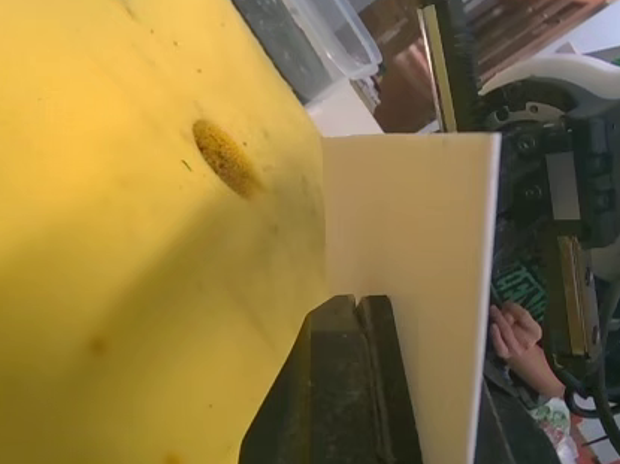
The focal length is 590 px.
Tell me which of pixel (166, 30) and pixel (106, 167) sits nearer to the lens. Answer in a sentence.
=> The nearer one is pixel (106, 167).
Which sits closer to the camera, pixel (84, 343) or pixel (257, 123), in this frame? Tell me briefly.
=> Going with pixel (84, 343).
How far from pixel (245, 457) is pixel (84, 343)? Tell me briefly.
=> Just about 9.5cm.
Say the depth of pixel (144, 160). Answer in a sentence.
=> It's about 20.9cm away.
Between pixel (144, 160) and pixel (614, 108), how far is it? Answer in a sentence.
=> I'd say 14.8cm.
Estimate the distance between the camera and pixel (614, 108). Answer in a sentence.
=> It's about 15.8cm away.
